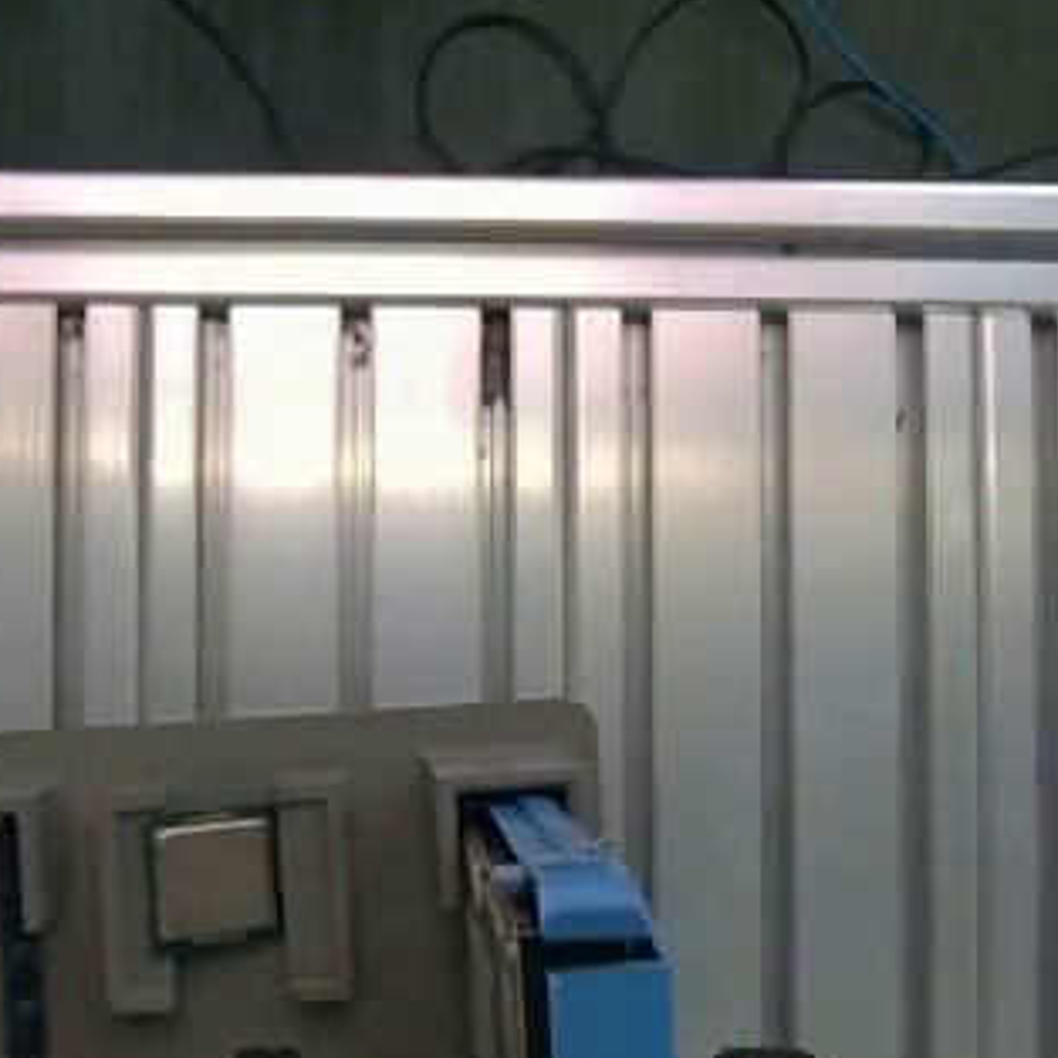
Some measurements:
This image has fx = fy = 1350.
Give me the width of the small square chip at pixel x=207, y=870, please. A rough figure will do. 3 cm
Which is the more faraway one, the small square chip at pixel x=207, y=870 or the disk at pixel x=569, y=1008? The small square chip
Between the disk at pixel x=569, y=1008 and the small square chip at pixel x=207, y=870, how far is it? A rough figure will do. 16 cm
